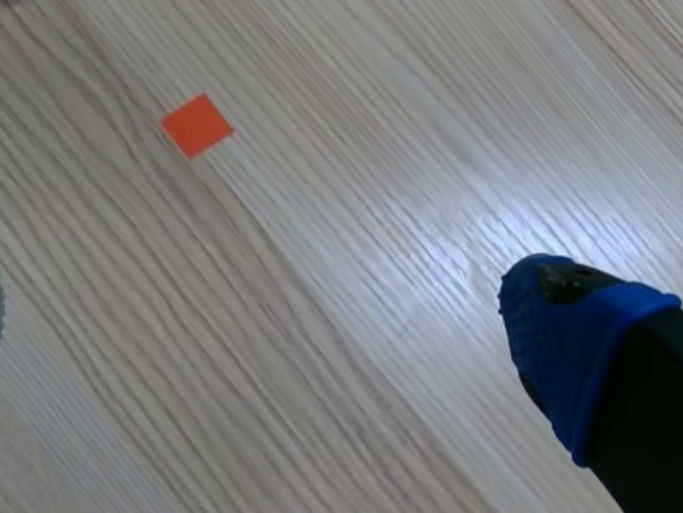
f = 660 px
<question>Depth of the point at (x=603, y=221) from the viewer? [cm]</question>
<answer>about 27 centimeters</answer>
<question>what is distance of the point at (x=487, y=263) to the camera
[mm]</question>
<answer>about 254 millimeters</answer>
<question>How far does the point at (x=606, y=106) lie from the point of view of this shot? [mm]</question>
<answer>about 276 millimeters</answer>
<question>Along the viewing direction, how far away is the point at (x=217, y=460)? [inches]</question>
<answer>about 9 inches</answer>
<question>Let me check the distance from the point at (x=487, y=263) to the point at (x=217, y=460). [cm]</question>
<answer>about 12 centimeters</answer>
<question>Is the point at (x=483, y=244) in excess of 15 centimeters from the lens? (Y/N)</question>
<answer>Y</answer>
